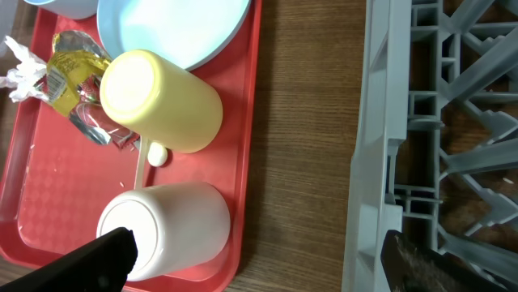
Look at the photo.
1. Could you work out the 3D offset from the gripper's fingertips to the yellow wrapper? Three numbers please, in cm, along the camera axes: x right, y up, z backward.
[-17.5, 11.0, -15.4]
2. What are the components, in cm, of the vector that starts at the fingertips and ends at the yellow cup? Use camera axes x right, y up, z backward.
[-6.6, 6.5, -8.4]
